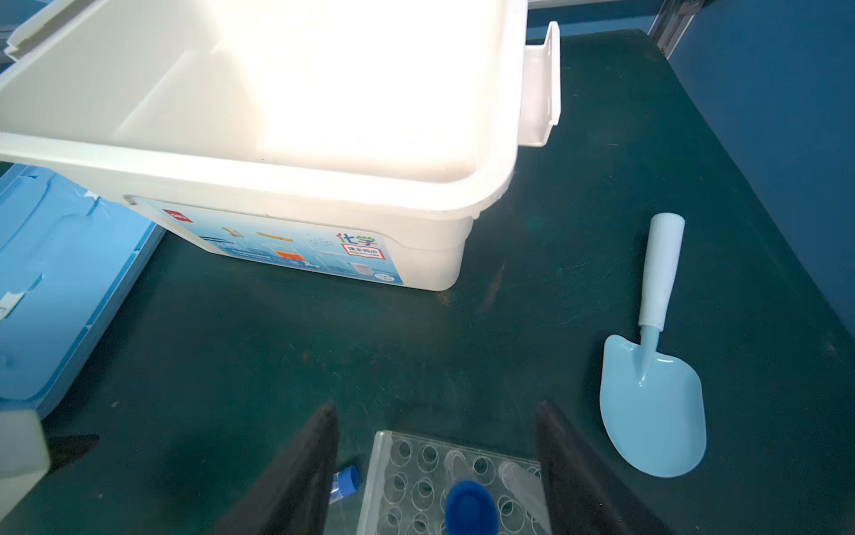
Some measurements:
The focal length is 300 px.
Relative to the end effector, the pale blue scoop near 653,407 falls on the right.
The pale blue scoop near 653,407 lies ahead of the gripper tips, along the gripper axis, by 0.090 m.
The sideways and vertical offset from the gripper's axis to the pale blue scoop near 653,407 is 0.174 m to the right and 0.122 m down.
